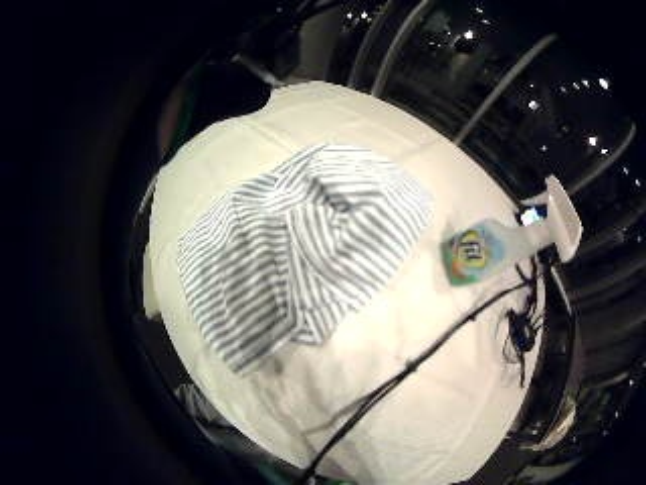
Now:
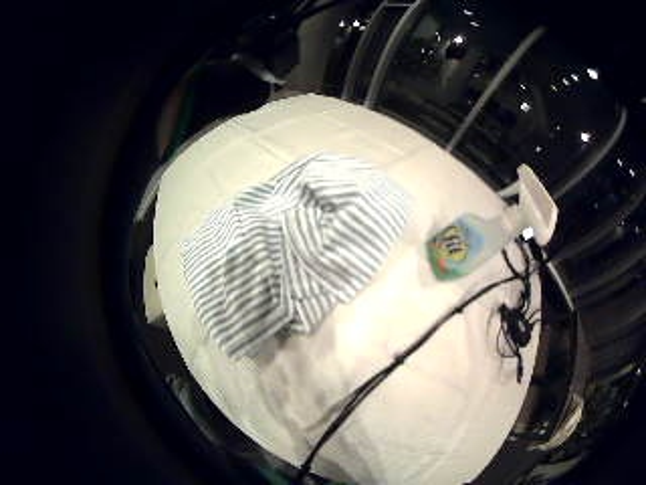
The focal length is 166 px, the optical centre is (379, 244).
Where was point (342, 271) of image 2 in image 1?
[356, 279]
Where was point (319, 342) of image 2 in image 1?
[329, 352]
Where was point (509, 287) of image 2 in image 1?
[517, 291]
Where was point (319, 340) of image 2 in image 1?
[329, 350]
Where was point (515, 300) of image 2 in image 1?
[522, 304]
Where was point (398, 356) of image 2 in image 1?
[410, 364]
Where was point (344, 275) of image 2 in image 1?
[358, 283]
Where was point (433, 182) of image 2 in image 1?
[446, 179]
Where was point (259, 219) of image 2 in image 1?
[261, 216]
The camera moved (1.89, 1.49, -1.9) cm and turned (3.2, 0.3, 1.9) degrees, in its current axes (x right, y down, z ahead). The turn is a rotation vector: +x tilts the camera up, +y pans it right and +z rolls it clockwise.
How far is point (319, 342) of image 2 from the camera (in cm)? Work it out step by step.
In image 1: (329, 352)
Lens distortion: too large to triangulate
Estimated depth ≈ 17.2 cm
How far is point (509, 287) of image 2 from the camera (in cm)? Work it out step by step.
In image 1: (517, 291)
Lens distortion: too large to triangulate
Estimated depth ≈ 30.5 cm
